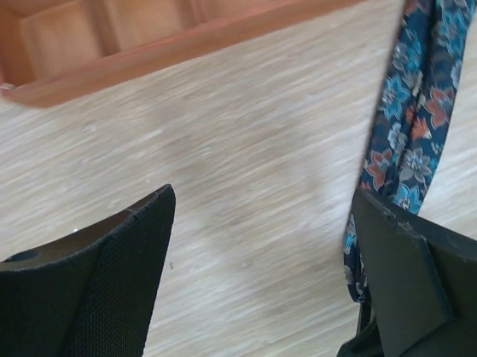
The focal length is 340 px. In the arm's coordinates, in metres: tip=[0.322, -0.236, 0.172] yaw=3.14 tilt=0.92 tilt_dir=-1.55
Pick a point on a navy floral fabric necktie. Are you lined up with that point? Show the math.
Navy floral fabric necktie: pixel (412, 118)
Spot straight below the gripper: (273, 182)
Error right in the picture ≈ 0.126 m
Error up in the picture ≈ 0.057 m
Picture right, in the arm's axes = (cos(yaw), sin(yaw)) = (cos(3.14), sin(3.14)) = (-1.000, 0.002)
Picture up, in the arm's axes = (-sin(yaw), cos(yaw)) = (-0.002, -1.000)
Move = error right * picture right + error up * picture up = 0.126 * (-1.000, 0.002) + 0.057 * (-0.002, -1.000) = (-0.126, -0.057) m
Target = tip + move = (0.322, -0.236) + (-0.126, -0.057) = (0.196, -0.293) m
Distance to move = sqrt((-0.126)^2 + (-0.057)^2) = 0.138 m
Lined up (within 0.02 m)? 0.138 >= 0.02, so no
